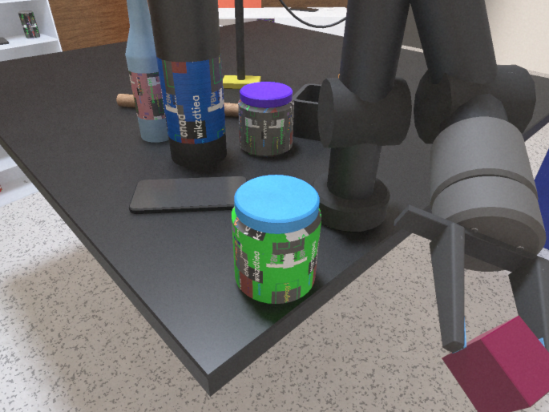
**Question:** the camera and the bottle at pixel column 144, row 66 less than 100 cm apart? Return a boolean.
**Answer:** True

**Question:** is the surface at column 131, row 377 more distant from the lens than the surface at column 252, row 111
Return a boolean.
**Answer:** True

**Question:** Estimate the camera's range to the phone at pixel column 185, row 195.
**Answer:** 51.3 cm

